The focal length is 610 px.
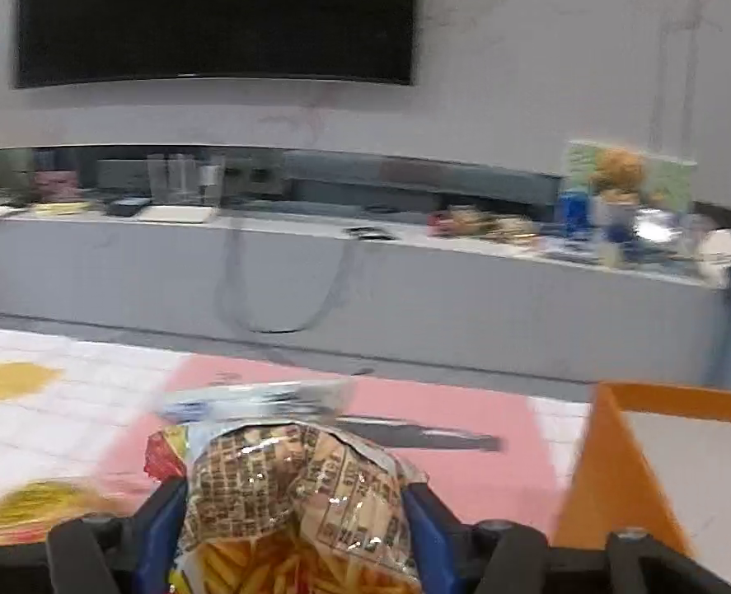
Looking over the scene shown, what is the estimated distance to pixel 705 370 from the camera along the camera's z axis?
145.7cm

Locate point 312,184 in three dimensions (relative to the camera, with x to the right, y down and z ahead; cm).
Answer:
(-14.5, -31.5, 171.9)

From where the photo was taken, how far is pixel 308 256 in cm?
148.7

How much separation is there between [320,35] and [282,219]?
1.639 ft

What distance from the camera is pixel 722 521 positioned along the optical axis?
0.268 m

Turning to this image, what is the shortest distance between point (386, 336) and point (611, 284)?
1.883 feet

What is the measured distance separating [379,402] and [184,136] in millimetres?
1449

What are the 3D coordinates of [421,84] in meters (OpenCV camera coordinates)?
(0.158, -0.570, 1.592)

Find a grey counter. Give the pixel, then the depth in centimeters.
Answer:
(309, 279), 150.4 centimeters

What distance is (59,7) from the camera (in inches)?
59.22

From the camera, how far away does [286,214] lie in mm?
1655

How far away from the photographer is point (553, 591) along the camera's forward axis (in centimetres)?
8.8

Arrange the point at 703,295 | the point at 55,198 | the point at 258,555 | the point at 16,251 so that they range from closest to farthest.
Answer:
the point at 258,555, the point at 703,295, the point at 16,251, the point at 55,198

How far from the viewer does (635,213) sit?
1511mm

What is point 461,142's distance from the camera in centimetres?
163.4

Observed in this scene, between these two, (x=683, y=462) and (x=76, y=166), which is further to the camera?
(x=76, y=166)

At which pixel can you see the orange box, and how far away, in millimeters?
(721, 510), 266 millimeters

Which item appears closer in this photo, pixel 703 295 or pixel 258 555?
pixel 258 555

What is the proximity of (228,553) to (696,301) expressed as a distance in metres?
1.561
